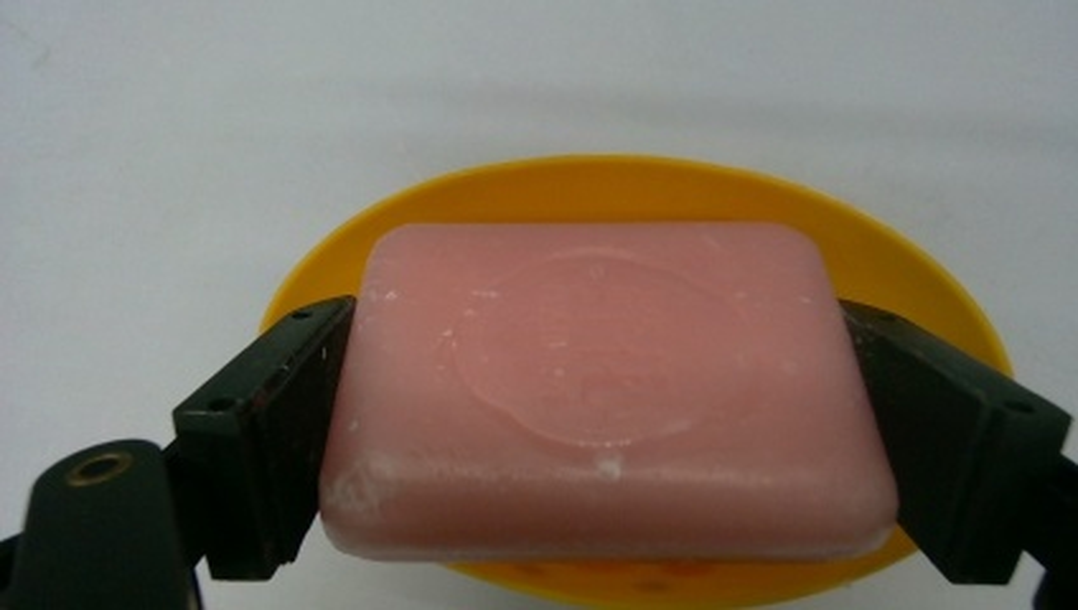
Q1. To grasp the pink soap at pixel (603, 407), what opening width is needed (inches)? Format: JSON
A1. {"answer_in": 1.8}

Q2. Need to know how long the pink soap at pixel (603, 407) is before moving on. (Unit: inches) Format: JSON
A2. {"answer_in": 2.8}

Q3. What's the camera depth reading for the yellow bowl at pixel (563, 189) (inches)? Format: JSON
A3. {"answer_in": 4.2}

